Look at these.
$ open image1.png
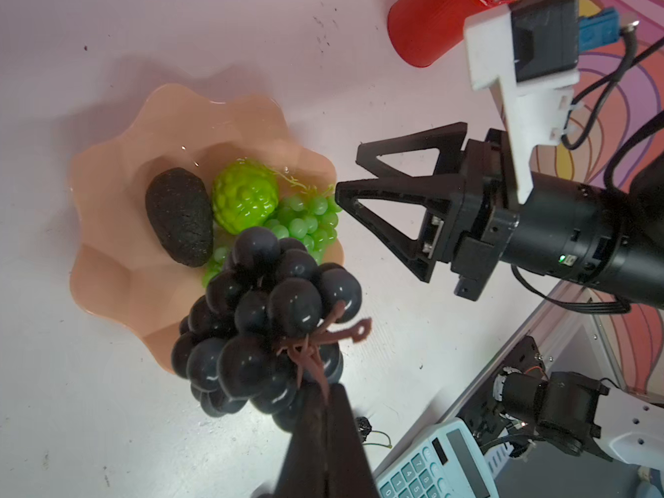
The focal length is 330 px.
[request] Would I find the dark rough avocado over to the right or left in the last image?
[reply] Left.
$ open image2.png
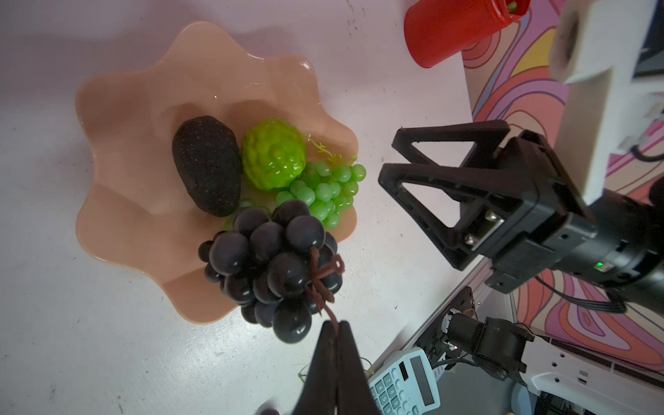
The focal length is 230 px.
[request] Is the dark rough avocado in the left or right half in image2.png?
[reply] Left.
